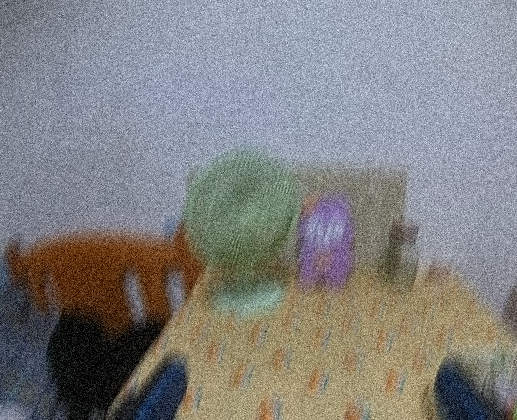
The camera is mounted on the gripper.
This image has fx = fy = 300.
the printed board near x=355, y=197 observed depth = 76.9 centimeters.
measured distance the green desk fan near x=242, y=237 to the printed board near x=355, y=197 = 38.0 centimeters.
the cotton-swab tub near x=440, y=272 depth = 63.7 centimeters.
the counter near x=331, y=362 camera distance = 42.0 centimeters.
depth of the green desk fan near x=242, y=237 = 53.0 centimeters.
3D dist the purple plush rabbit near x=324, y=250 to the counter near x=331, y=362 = 31.5 centimeters.
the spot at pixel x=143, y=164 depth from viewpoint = 84.1 centimeters.
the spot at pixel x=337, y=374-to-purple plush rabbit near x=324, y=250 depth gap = 30.2 centimeters.
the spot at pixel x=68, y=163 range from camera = 88.3 centimeters.
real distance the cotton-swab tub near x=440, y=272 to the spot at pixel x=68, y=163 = 119.0 centimeters.
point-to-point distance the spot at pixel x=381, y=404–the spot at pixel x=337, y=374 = 9.1 centimeters.
